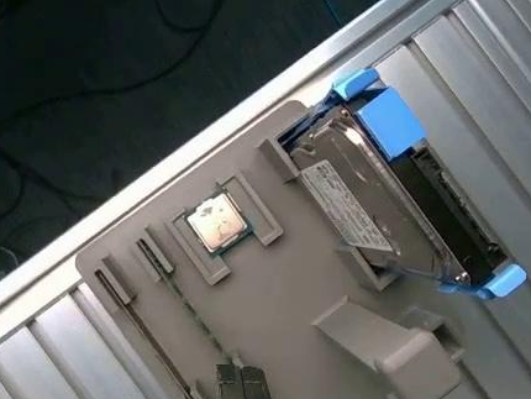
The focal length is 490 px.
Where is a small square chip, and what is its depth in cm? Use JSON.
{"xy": [217, 224], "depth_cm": 34.9}
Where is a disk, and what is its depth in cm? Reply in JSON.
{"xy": [388, 210], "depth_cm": 23.8}
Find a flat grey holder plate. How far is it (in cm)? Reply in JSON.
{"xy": [289, 309], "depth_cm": 35.9}
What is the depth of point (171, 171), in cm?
36.6
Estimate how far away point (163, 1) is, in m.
1.196
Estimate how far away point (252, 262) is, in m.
0.360
